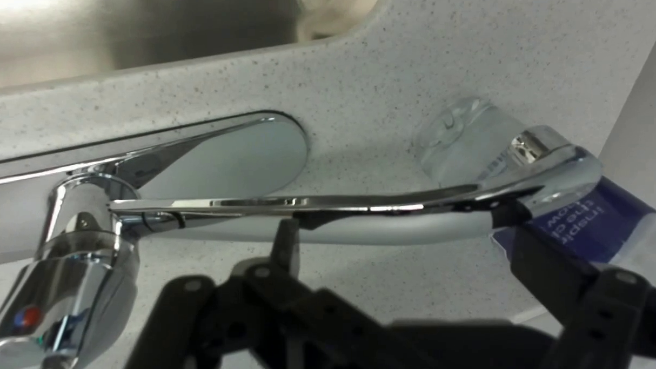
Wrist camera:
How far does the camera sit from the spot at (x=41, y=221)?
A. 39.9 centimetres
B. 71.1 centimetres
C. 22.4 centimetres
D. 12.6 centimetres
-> C.
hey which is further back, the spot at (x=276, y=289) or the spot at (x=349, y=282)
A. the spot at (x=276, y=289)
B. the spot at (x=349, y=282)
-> B.
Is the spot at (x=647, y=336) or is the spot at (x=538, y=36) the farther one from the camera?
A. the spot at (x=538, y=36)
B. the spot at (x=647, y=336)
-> A.
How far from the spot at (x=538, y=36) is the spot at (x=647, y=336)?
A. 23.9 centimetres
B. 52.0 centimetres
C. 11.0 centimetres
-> A.
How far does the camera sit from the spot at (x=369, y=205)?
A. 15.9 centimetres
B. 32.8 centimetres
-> A.
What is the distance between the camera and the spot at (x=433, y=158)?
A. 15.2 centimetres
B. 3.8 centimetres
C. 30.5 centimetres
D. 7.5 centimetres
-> C.
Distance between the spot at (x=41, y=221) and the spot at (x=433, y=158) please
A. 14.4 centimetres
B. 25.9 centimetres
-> B.
